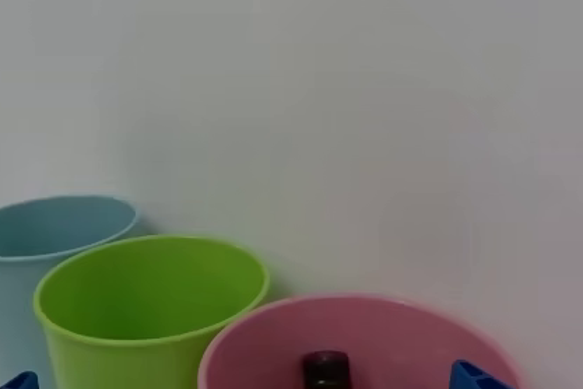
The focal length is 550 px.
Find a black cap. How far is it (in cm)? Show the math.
Position in the image: (320, 372)
Edge pixels: (303, 375), (349, 370)
Size in pixels = sqrt((349 - 303)^2 + (375 - 370)^2) = 46 px
Actual size: about 2.9 cm
Depth = focal length * actual size / size in pixels = 550 * 2.9 / 46 = 34.7 cm
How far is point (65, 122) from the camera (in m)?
0.64
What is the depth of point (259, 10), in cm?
38.8
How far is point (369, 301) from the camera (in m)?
0.36
